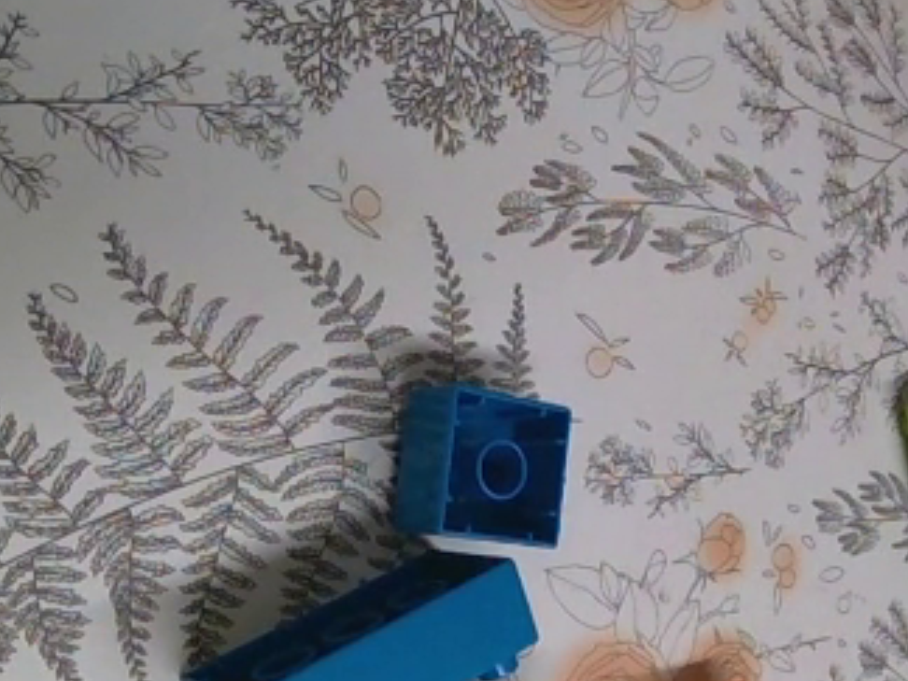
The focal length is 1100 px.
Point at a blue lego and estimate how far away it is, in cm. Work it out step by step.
Location: (483, 458)
Opposite edges: (401, 455), (565, 472)
Size in the image = sqrt((565 - 401)^2 + (472 - 455)^2) = 165 px
True size ≈ 3.7 cm
Distance = focal length * true size / size in the image = 1100 * 3.7 / 165 = 24.7 cm
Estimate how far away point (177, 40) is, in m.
0.215
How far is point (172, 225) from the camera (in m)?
0.215
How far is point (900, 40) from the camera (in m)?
0.354
